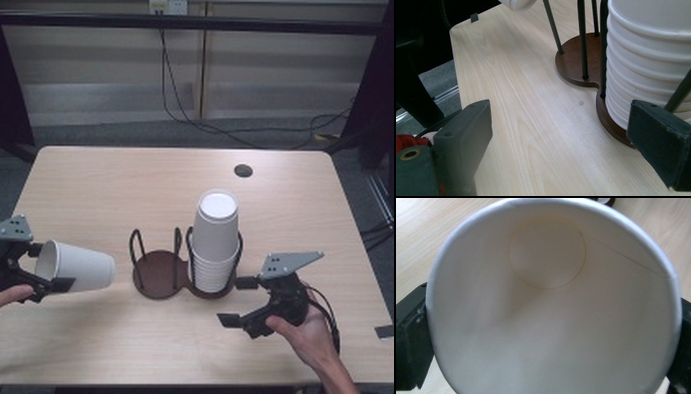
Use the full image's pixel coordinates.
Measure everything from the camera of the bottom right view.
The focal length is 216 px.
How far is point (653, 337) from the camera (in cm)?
7.3
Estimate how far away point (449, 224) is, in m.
0.28
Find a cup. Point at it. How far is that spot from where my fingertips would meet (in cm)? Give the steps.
Where the fingertips would meet: pixel (533, 289), depth ≈ 11.4 cm
Cup: pixel (548, 300), depth ≈ 13.3 cm
Ahead = object depth − fingertip depth = 13.3 − 11.4 = 1.9 cm
Right of the fingertips ≈ 1.1 cm
Down from the fingertips ≈ 0.8 cm
Straight-line distance = √(ahead² + right² + down²) = √(1.9² + 1.1² + 0.8²) = 2.3 cm
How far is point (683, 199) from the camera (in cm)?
36.3
